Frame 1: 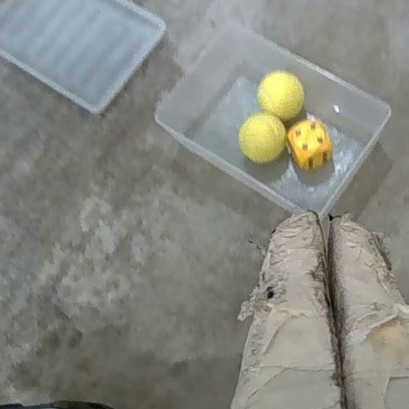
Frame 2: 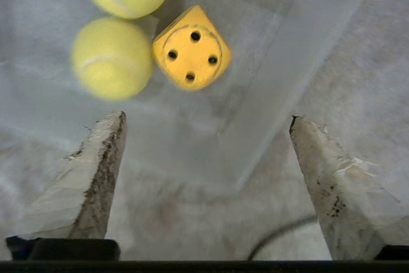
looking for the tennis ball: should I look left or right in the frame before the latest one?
right
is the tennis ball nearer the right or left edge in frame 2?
left
